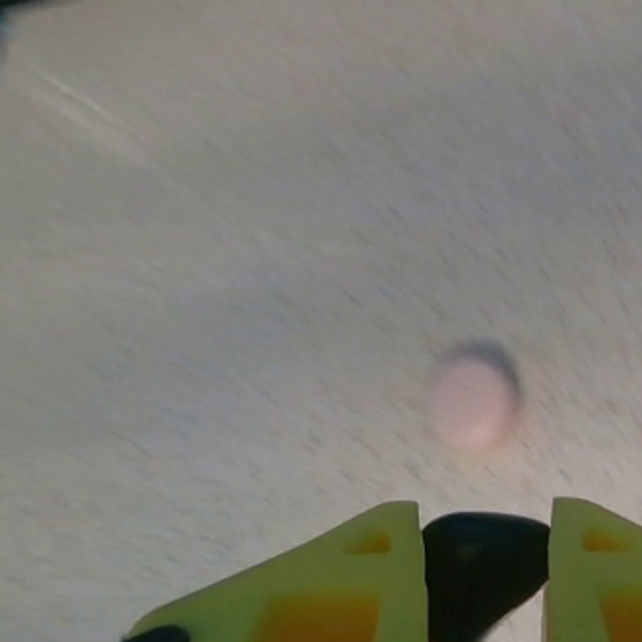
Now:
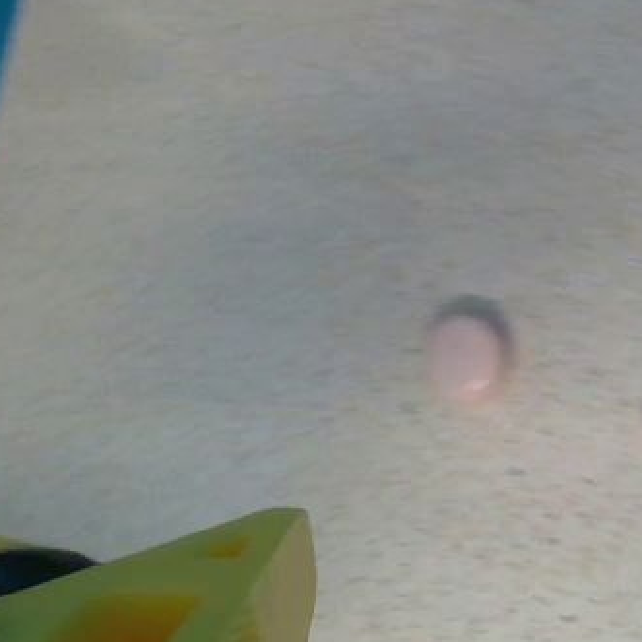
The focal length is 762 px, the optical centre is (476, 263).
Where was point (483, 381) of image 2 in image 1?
[493, 424]
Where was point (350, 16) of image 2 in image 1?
[326, 85]
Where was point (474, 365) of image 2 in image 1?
[482, 408]
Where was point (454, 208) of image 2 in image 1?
[447, 256]
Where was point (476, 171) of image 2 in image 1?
[466, 218]
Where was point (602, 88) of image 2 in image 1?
[587, 128]
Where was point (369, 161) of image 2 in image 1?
[354, 220]
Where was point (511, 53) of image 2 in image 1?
[492, 104]
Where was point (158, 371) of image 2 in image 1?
[128, 459]
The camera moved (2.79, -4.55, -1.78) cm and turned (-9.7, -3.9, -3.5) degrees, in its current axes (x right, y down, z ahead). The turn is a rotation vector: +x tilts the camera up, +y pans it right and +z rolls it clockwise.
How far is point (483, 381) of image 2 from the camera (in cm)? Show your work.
Match in image 1: (493, 424)
Lens distortion: small
Without the rotation = (493, 424) rotated by (9.7, 3.9, 3.5) degrees = (538, 295)
Shift in y = 295 − 381 = -86 px
Pixels from centre = 295 − 263 = 32 px
Depth = (focal length × move down − pixels from centre × move ahead) ÷ shift = (762 × (-4.55) − 32 × (-1.78)) ÷ (-86) = (-3467.1 − (-56.96)) ÷ (-86) = -3410.14 ÷ (-86) = 39.7 cm
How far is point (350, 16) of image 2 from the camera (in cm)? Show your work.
Match in image 1: (326, 85)
Lens distortion: small
Without the rotation = (326, 85) rotated by (9.7, 3.9, 3.5) degrees = (388, -63)
Shift in y = -63 − 16 = -79 px
Pixels from centre = -63 − 263 = -326 px
Depth = (focal length × move down − pixels from centre × move ahead) ÷ shift = (762 × (-4.55) − (-326) × (-1.78)) ÷ (-79) = (-3467.1 − 580.28) ÷ (-79) = -4047.38 ÷ (-79) = 51.2 cm
